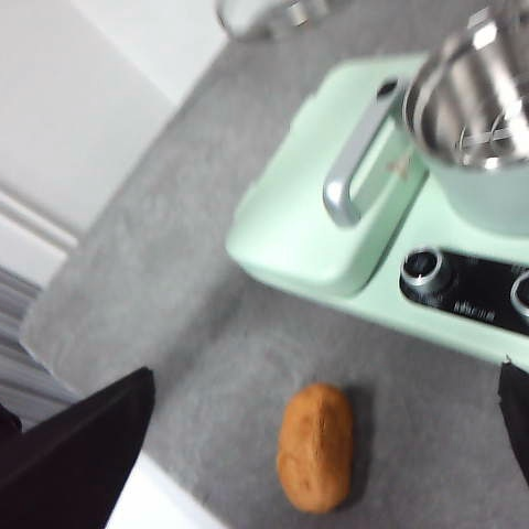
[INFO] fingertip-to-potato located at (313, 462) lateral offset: Left by 0.4 inches
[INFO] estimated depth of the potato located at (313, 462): 14.1 inches
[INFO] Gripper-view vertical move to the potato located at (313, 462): Down
